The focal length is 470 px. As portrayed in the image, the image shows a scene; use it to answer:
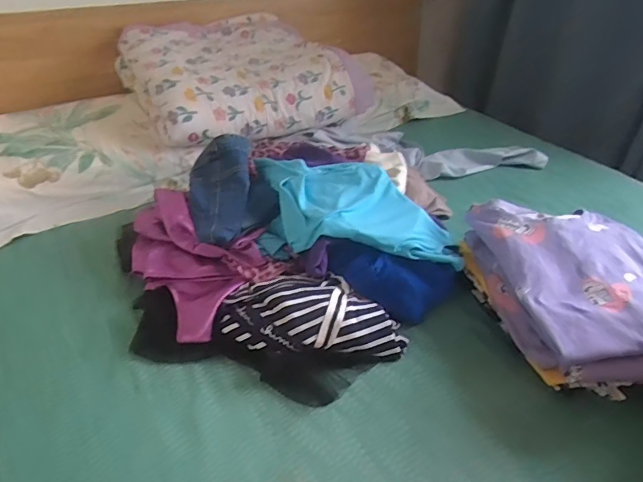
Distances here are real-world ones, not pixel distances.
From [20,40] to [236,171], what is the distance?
73.4 centimetres

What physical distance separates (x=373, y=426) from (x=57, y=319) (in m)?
0.51

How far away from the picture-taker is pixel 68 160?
0.98 meters

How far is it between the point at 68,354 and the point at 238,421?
27.9 centimetres

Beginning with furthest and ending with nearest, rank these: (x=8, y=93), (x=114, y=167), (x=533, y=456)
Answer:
(x=8, y=93) → (x=114, y=167) → (x=533, y=456)

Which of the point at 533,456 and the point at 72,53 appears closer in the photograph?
the point at 533,456

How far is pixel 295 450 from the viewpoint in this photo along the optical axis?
576 millimetres

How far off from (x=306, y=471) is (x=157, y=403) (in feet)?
0.71

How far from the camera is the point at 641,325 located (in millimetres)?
606

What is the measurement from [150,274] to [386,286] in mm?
387

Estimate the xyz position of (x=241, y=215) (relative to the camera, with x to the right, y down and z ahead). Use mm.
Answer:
(-138, -44, 811)

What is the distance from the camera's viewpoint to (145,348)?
2.263 feet

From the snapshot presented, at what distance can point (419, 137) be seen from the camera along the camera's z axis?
4.708 feet

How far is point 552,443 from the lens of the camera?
1.926ft

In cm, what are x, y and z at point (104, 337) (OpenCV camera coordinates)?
(-32.6, 14.5, 70.6)

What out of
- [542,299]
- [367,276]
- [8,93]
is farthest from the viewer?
[8,93]

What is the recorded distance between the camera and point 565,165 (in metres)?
1.22

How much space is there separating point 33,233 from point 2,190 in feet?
0.35

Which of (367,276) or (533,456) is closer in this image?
(533,456)

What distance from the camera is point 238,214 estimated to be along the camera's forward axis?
2.654 ft

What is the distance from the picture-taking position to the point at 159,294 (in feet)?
2.51

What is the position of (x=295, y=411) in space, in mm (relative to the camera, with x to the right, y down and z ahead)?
(-35, 225, 618)

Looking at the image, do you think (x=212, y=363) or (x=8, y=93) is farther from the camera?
(x=8, y=93)
